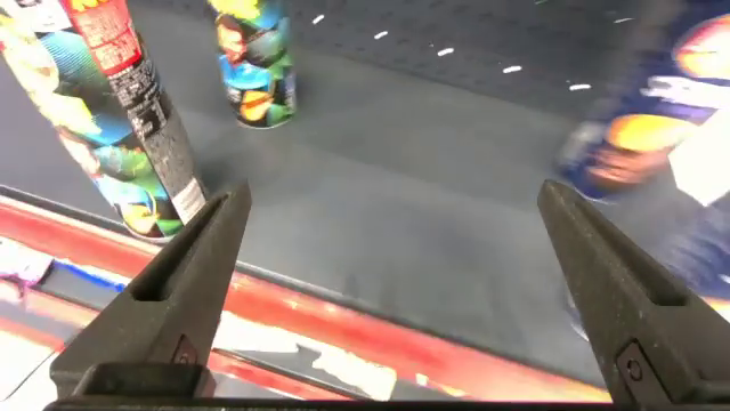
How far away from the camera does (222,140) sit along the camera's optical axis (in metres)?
0.357

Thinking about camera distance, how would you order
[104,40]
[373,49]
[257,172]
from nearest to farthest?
[104,40] < [257,172] < [373,49]

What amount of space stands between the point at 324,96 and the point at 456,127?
0.145 meters

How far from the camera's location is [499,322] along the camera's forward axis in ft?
0.900

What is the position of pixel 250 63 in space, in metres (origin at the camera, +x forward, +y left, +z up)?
(0.315, 0.094, 0.120)

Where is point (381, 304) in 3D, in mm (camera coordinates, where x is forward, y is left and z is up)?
(276, -14, -72)

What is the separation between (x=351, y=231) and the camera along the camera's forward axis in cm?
30.7

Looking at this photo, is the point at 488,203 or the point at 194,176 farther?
the point at 488,203

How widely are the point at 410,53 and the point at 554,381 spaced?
0.331 meters

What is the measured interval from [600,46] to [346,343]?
35.0cm

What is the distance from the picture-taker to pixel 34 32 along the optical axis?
162 millimetres

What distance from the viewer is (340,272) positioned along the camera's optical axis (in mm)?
286

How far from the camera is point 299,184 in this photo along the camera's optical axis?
33.1 cm

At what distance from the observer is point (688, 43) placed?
23.3 centimetres

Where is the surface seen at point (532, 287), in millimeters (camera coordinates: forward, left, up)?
(296, -135, -64)

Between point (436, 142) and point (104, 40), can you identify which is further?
point (436, 142)

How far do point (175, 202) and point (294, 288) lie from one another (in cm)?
10.6

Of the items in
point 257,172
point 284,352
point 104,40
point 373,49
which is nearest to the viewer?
point 104,40

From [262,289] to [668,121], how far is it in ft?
1.038

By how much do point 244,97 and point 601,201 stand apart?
0.344 meters

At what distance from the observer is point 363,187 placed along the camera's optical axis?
0.337 metres

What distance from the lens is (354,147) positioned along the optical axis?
1.202 feet
